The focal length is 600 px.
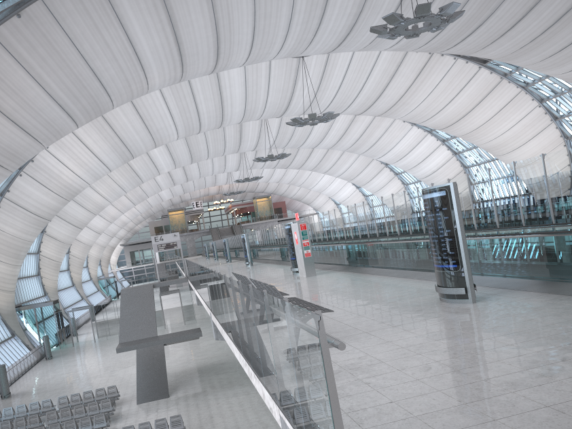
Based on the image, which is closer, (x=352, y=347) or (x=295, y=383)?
(x=295, y=383)

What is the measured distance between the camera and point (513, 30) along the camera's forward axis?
1368 inches

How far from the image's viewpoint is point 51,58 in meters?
26.5

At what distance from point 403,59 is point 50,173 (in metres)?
27.9

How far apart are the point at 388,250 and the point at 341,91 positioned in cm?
3630

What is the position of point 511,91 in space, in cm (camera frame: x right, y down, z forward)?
(1886, -1032, 5008)

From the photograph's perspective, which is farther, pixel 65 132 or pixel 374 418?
pixel 65 132

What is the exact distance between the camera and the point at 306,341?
12.0ft

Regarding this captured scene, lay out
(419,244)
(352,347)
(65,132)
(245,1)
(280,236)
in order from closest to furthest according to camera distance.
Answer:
1. (352,347)
2. (419,244)
3. (245,1)
4. (65,132)
5. (280,236)

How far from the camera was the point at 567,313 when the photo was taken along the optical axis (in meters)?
7.20

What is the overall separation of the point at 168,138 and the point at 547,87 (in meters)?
31.3

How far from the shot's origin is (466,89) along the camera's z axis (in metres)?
50.3

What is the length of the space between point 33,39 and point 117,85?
5.56 m

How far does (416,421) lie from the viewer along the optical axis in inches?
172

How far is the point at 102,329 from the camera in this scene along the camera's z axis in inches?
2043

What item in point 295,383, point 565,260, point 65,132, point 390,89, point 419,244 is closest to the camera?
point 295,383

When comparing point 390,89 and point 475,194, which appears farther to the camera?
point 390,89

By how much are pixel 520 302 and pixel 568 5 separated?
29.8m

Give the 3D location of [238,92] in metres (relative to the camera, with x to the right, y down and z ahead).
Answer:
(-3.66, -9.37, 46.81)

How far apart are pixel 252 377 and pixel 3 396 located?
103ft

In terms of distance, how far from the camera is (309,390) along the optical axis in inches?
151

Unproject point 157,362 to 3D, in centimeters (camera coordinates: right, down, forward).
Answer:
(-647, 748, 3053)

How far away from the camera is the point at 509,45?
36685 mm
